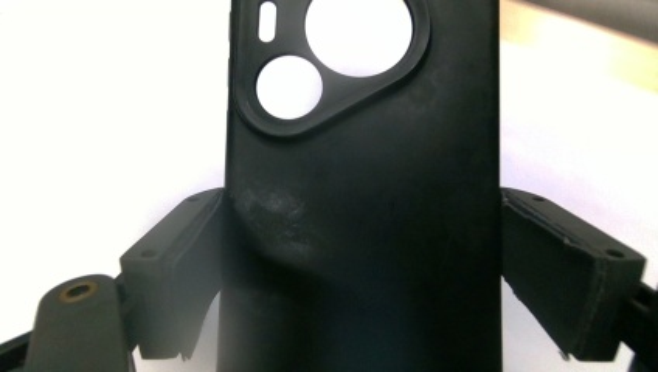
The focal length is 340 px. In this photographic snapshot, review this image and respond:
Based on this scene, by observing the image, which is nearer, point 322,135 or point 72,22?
point 322,135

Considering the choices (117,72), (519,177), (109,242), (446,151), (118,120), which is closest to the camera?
(446,151)

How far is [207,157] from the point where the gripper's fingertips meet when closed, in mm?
137

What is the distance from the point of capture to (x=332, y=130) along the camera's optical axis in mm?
80

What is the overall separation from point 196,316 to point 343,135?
0.176 ft

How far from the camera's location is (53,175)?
207 millimetres

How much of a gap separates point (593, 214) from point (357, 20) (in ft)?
0.746

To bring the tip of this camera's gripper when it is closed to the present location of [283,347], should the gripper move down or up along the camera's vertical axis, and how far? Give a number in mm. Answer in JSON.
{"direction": "down", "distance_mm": 32}

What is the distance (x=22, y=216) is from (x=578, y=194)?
328 mm

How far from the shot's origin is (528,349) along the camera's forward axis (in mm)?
158

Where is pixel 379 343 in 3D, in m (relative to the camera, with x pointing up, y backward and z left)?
(-0.038, -0.082, -0.013)

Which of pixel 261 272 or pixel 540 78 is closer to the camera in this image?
pixel 261 272

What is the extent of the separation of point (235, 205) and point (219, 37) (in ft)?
0.785

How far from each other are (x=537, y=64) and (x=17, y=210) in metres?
0.371

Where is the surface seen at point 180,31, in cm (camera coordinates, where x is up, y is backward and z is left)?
(13.1, -28.2, 12.4)

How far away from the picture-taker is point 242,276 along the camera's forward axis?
0.281 feet

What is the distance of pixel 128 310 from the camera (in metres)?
0.062

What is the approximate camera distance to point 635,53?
30.1cm

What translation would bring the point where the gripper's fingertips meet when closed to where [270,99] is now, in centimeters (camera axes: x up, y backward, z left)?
(7.1, -13.0, 5.0)

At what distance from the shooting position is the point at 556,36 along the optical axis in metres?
0.314

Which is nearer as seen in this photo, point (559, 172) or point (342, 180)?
point (342, 180)

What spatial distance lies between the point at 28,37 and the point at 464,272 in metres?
0.367

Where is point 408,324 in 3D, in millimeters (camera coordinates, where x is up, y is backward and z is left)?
(-34, -82, -20)

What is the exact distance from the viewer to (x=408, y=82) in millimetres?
80

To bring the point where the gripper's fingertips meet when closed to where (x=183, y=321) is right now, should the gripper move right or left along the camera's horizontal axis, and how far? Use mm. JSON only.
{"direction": "left", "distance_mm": 39}

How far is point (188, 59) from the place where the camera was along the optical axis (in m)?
0.264

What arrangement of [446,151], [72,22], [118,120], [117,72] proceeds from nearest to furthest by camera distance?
[446,151] < [118,120] < [117,72] < [72,22]
